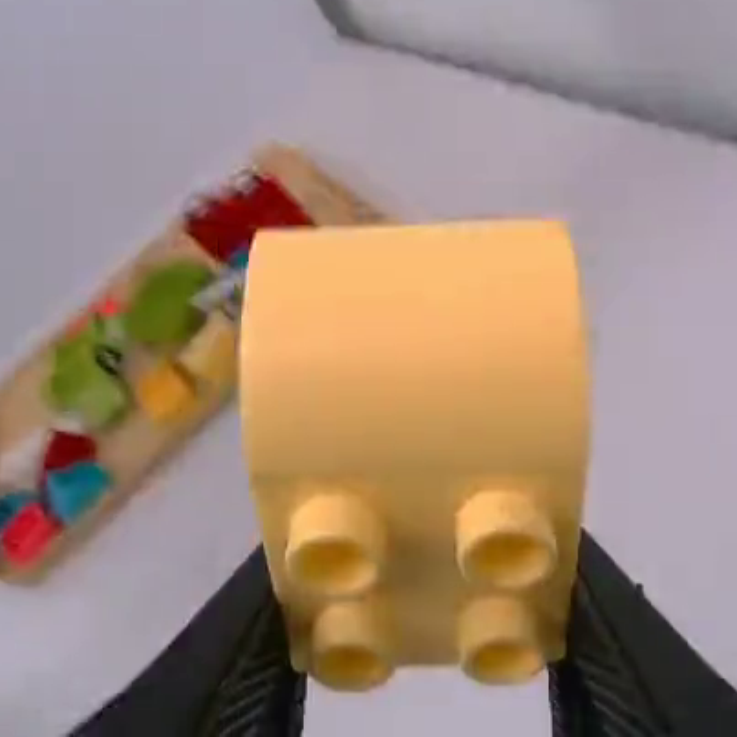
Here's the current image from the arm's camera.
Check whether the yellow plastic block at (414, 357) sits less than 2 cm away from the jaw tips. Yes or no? no
